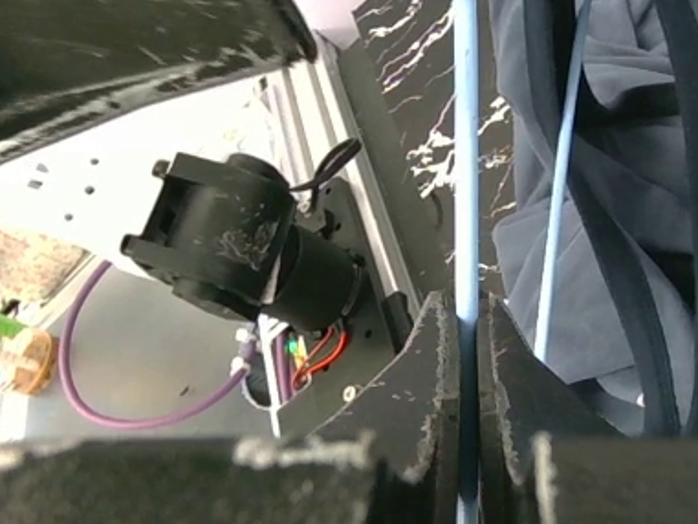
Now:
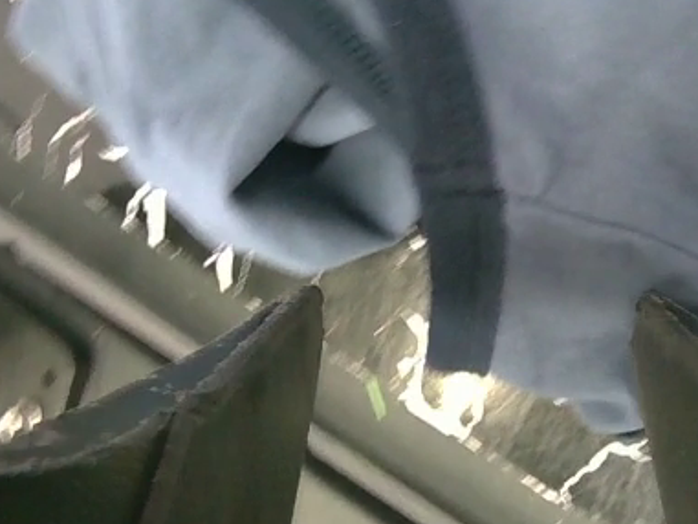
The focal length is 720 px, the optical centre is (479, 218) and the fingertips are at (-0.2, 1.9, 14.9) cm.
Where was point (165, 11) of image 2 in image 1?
[577, 285]
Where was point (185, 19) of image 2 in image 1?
[584, 293]
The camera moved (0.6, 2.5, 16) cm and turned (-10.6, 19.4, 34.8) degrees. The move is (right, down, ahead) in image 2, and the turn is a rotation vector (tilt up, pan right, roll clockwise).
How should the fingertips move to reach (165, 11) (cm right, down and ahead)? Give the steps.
Same point in image 1: (577, 285)
Lens distortion: small
With the camera's turn undone = (577, 285) rotated by (10.6, -19.4, -34.8) degrees = (326, 163)
Parallax in x = 326 - 165 = 161 px
Pixels from centre = 326 - 479 = -153 px
Depth = (focal length * move right - pixels from centre * move ahead) / parallax = (720 * 0.6 - (-153) * 16) / 161 = (432 - (-2448)) / 161 = 2880 / 161 = 17.9 cm
Right of the camera = (x - centre x) * depth / focal length = (165 - 479) * 17.9 / 720 = -7.8 cm
Down from the camera = (y - centre y) * depth / focal length = (11 - 218) * 17.9 / 720 = -5.1 cm
From the fingertips = (right, down, depth) - fingertips = (-7.8, -5.1, 17.9) - (-0.2, 1.9, 14.9) = (-7.6, -7.0, 3.0) cm
Between the fingers? no
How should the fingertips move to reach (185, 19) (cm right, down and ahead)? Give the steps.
Same point in image 1: (584, 293)
Lens distortion: small
With the camera's turn undone = (584, 293) rotated by (10.6, -19.4, -34.8) degrees = (336, 166)
Parallax in x = 336 - 185 = 151 px
Pixels from centre = 336 - 479 = -143 px
Depth = (focal length * move right - pixels from centre * move ahead) / parallax = (720 * 0.6 - (-143) * 16) / 151 = (432 - (-2288)) / 151 = 2720 / 151 = 18.0 cm
Right of the camera = (x - centre x) * depth / focal length = (185 - 479) * 18.0 / 720 = -7.3 cm
Down from the camera = (y - centre y) * depth / focal length = (19 - 218) * 18.0 / 720 = -5.0 cm
From the fingertips = (right, down, depth) - fingertips = (-7.3, -5.0, 18.0) - (-0.2, 1.9, 14.9) = (-7.1, -6.9, 3.1) cm
Between the fingers? no
